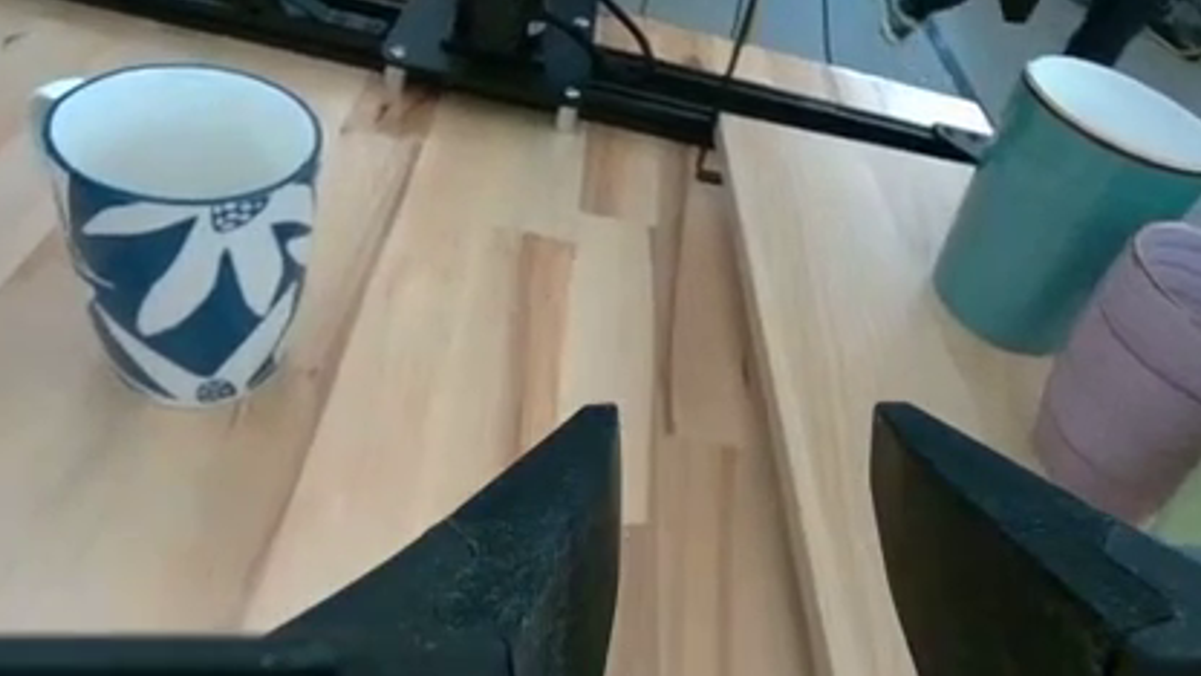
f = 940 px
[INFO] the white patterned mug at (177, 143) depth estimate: 35 cm
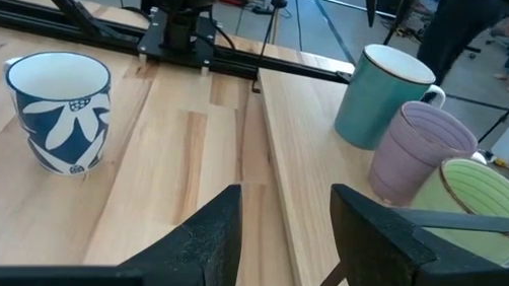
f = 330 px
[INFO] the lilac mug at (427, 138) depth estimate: 32 cm
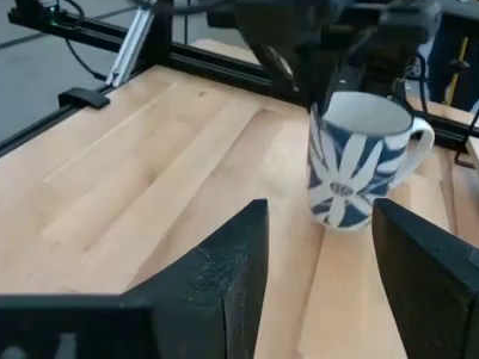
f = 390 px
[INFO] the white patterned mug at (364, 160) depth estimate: 32 cm
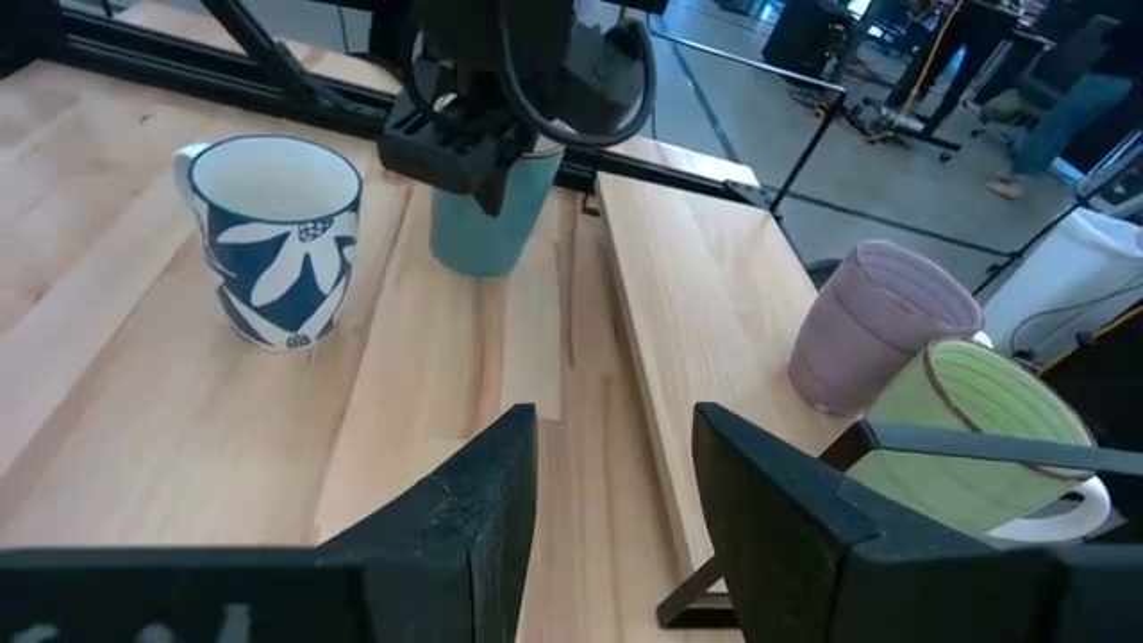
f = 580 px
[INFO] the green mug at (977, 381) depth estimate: 31 cm
